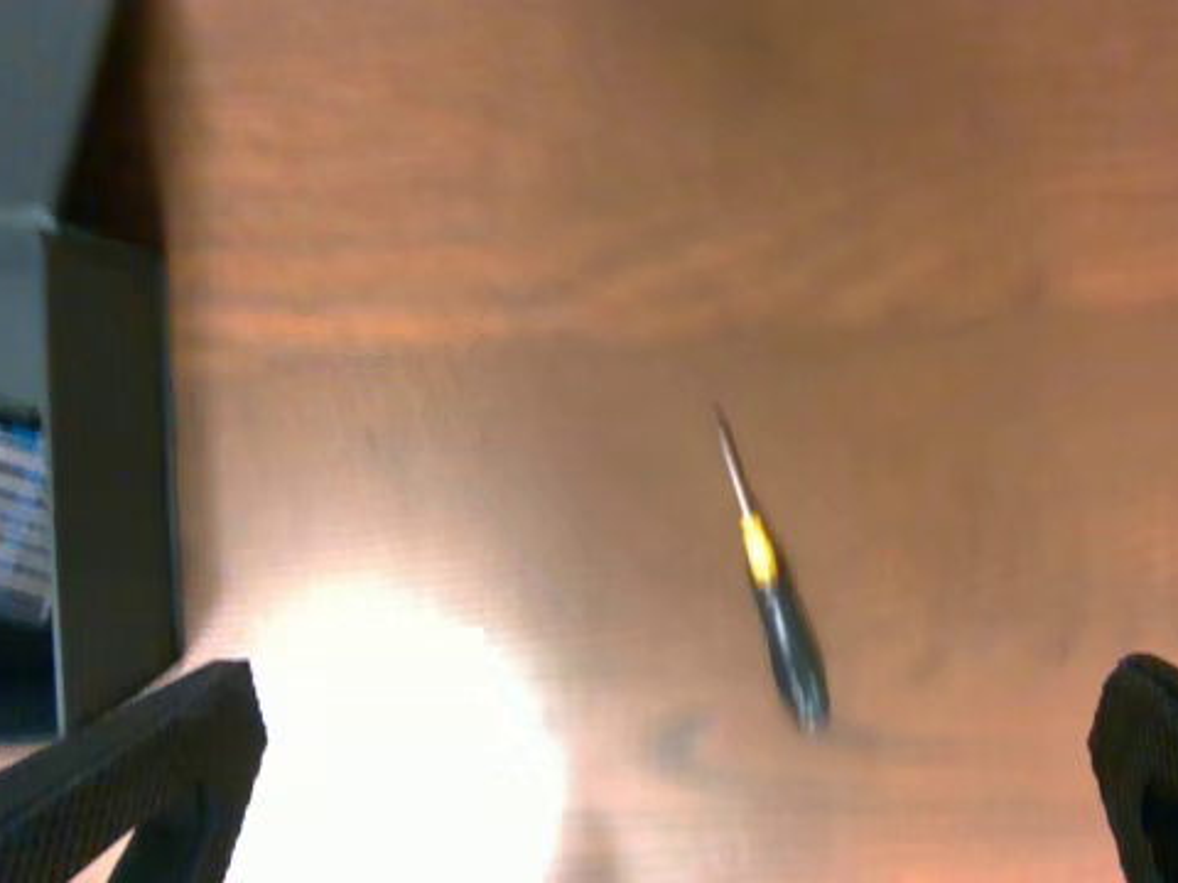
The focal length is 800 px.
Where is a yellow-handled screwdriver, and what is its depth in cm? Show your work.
Position in the image: (791, 636)
Edge pixels: (718, 410), (816, 729)
Span in pixels = √((816 - 718)² + (729 - 410)²) = 334 px
True span ≈ 16.0 cm
Depth = focal length · true span / span in pixels = 800 · 16.0 / 334 = 38.3 cm
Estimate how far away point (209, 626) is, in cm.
35.5
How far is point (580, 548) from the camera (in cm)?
36.9
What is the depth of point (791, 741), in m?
0.385
